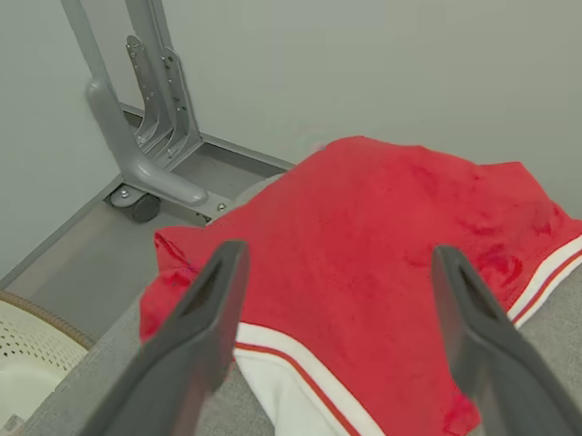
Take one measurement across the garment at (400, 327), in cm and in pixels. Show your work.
Actual span ~ 15.1 cm
Endpoints: (284, 175), (474, 425)
Span in pixels = sqrt((474 - 284)**2 + (425 - 175)**2) = 314 px
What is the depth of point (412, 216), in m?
0.23
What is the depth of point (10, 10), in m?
0.52
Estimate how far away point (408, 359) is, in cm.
21.1
